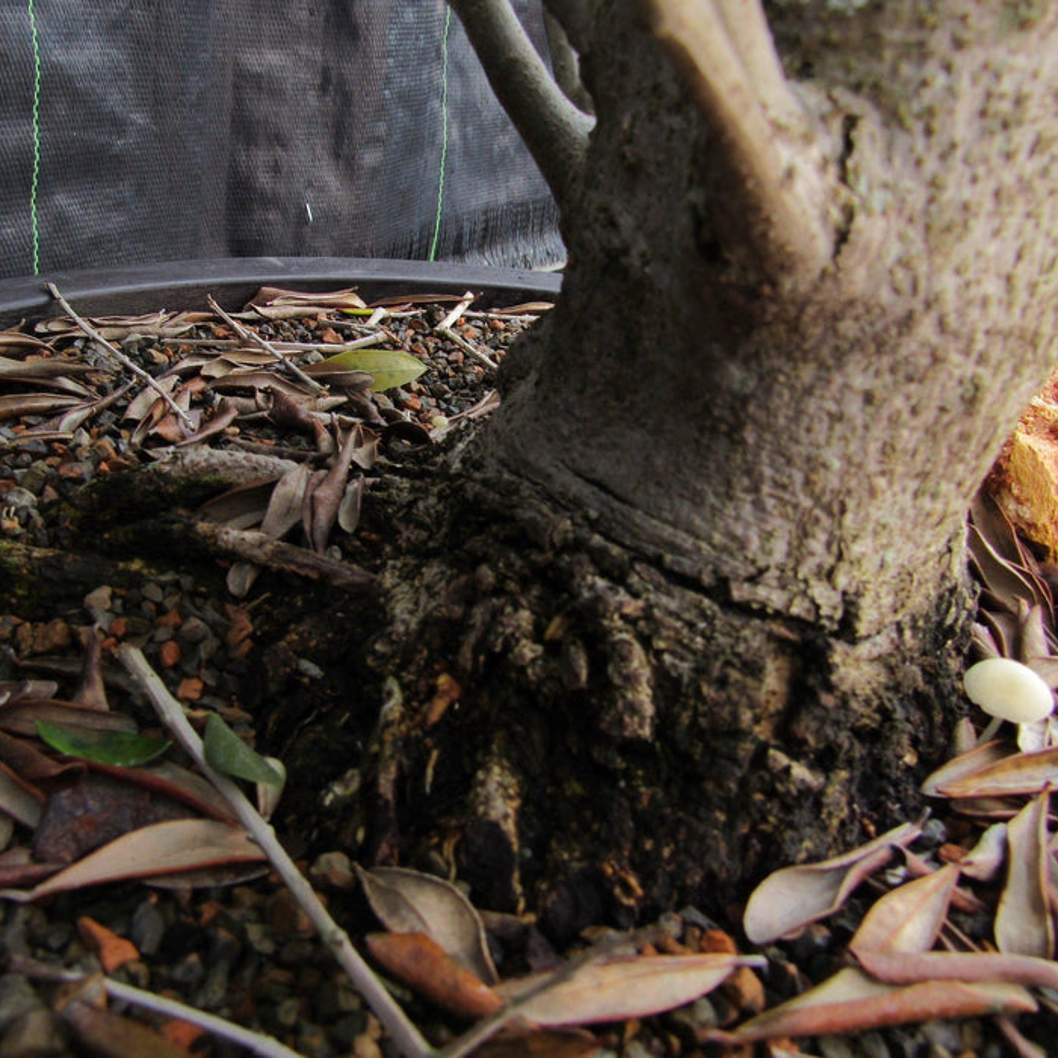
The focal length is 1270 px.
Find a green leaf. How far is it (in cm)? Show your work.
Position in the image: (102, 744)
Opposite edges: (37, 733), (160, 753)
Span in pixels = sqrt((160 - 37)**2 + (753 - 733)**2) = 125 px
True span ~ 2.7 cm
Distance = focal length * true span / span in pixels = 1270 * 2.7 / 125 = 27.4 cm
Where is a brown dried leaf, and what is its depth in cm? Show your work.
Position in the image: (875, 1007)
Opposite edges: (703, 1034), (1027, 992)
Span in pixels = sqrt((1027 - 703)**2 + (1034 - 992)**2) = 327 px
True span ~ 6.2 cm
Distance = focal length * true span / span in pixels = 1270 * 6.2 / 327 = 24.1 cm
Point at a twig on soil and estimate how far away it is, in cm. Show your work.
Position in the image: (123, 358)
Opposite edges: (46, 286), (197, 428)
Span in pixels = sqrt((197 - 46)**2 + (428 - 286)**2) = 207 px
True span ~ 6.6 cm
Distance = focal length * true span / span in pixels = 1270 * 6.6 / 207 = 40.5 cm
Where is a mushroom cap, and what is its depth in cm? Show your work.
Position in the image: (1008, 689)
Opposite edges: (966, 673), (1054, 708)
Span in pixels = sqrt((1054 - 966)**2 + (708 - 673)**2) = 95 px
True span ~ 2.2 cm
Distance = focal length * true span / span in pixels = 1270 * 2.2 / 95 = 29.4 cm
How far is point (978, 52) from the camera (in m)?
0.231
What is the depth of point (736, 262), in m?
0.235
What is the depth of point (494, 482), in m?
0.289
